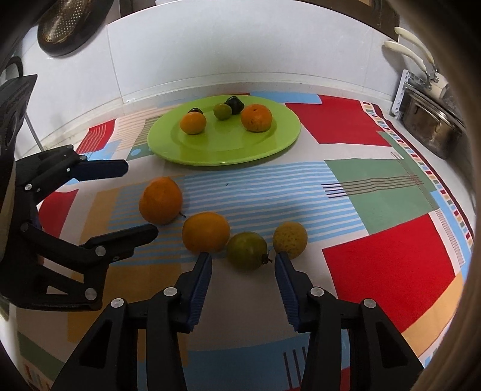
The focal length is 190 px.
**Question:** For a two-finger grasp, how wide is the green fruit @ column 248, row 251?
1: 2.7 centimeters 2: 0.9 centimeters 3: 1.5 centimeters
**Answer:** 1

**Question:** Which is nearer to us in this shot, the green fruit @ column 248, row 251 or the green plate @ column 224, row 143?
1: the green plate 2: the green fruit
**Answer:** 2

